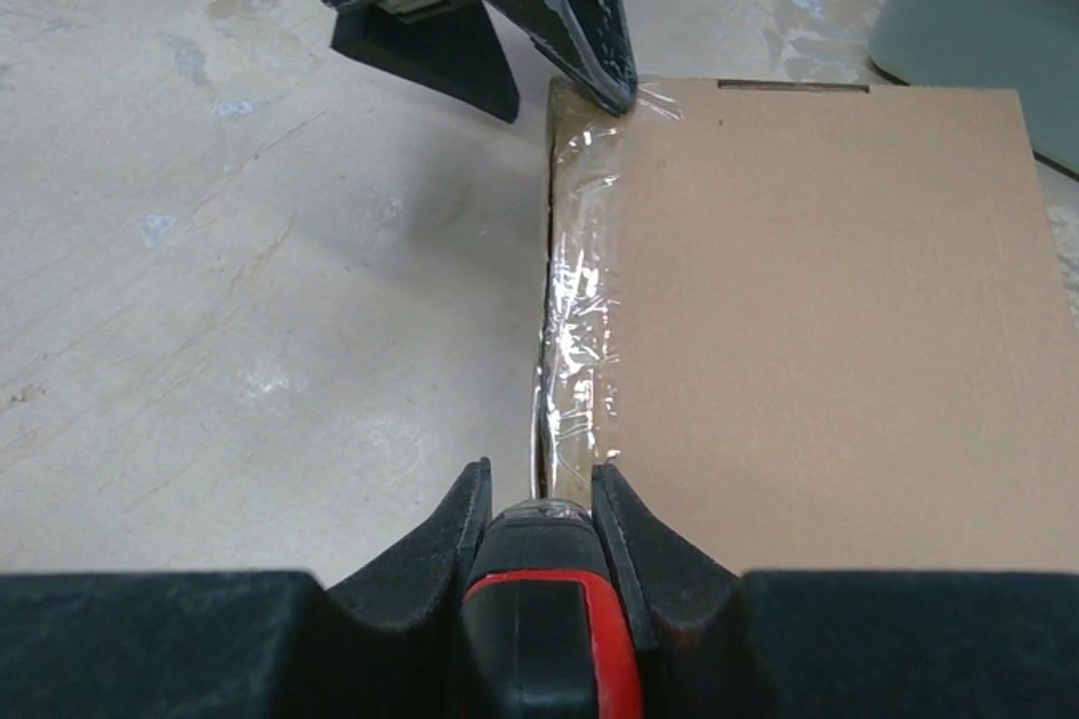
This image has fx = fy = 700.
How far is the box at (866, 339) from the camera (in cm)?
25.4
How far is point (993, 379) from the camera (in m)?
0.245
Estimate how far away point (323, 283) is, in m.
0.303
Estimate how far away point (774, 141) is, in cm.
27.6
